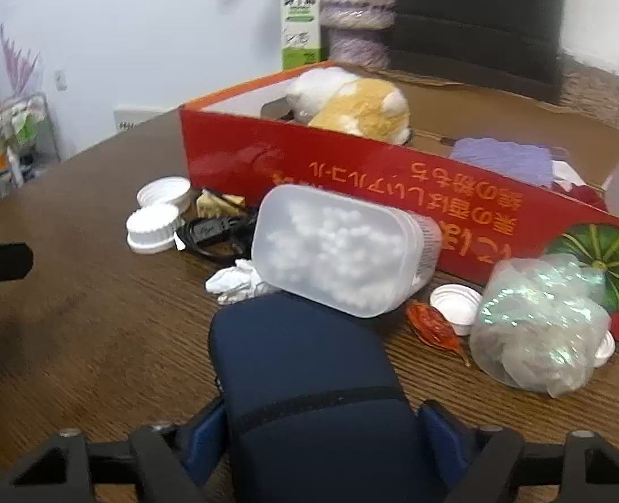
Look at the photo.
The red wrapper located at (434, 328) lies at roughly 0.189 metres from the camera.
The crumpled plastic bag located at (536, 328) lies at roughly 0.148 metres from the camera.
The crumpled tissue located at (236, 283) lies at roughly 0.199 metres from the camera.
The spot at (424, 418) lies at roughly 0.116 metres from the camera.
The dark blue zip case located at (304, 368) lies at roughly 0.132 metres from the camera.
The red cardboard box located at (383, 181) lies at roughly 0.227 metres from the camera.
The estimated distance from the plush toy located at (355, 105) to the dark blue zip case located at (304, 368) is 0.232 metres.
